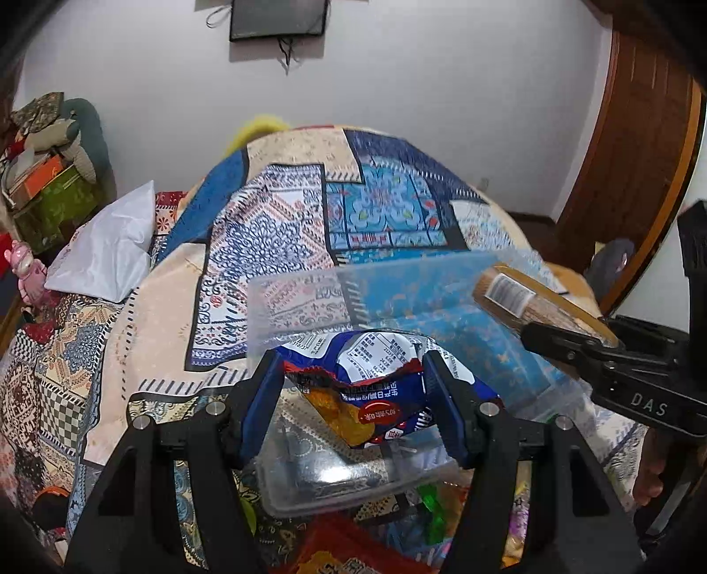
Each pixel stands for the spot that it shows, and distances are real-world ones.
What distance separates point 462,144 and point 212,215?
4.609ft

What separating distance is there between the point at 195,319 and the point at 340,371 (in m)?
0.221

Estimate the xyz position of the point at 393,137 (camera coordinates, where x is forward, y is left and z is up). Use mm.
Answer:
(538, -87, 330)

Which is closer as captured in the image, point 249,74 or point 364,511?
point 364,511

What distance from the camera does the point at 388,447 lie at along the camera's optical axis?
17.4 centimetres

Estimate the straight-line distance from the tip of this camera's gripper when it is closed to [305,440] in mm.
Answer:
99

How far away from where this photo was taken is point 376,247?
1.296ft

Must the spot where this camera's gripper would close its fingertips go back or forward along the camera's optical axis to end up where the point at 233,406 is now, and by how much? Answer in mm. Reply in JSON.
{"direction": "back", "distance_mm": 57}

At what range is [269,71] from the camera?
86.1cm

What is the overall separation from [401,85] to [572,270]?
164.9cm

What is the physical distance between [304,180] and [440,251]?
24.0 centimetres

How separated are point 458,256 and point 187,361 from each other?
270mm

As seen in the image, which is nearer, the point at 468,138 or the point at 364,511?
the point at 364,511

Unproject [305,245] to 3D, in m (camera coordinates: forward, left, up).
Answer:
(0.372, 0.068, 0.056)

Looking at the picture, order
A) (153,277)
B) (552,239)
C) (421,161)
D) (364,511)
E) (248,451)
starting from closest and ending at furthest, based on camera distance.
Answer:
(248,451) → (364,511) → (153,277) → (421,161) → (552,239)

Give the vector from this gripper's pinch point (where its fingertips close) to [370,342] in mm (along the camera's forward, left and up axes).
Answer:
(-10, -8, 9)

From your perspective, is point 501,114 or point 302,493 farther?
point 501,114

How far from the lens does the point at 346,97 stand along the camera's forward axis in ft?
3.364

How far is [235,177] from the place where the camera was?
43.8cm

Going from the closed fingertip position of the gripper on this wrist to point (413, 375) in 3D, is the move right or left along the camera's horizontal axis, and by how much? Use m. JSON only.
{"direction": "right", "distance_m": 0.026}

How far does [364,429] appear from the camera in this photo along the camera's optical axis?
107 millimetres

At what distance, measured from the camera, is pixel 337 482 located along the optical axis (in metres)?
0.154

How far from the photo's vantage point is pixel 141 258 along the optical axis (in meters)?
0.520

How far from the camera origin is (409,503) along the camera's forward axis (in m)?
0.143

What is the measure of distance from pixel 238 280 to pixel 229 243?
76 millimetres

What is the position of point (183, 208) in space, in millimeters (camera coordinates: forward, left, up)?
(540, 408, 183)

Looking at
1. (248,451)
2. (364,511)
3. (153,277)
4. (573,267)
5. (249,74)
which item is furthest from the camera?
(573,267)
